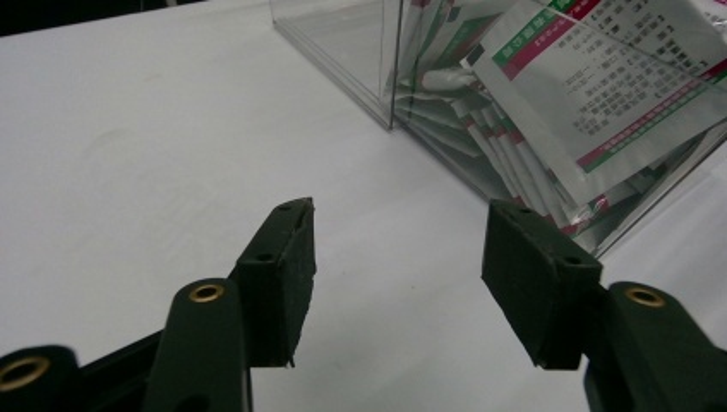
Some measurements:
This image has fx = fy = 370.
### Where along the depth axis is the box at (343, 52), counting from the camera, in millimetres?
Approximately 253 millimetres.

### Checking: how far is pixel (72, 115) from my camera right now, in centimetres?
It's roughly 24.6 centimetres from the lens.

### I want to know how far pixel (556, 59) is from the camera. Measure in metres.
About 0.145 metres from the camera.

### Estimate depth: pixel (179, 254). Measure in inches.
Roughly 7.0 inches.

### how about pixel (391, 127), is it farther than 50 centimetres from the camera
No.

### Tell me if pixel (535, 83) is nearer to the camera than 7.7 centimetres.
No.

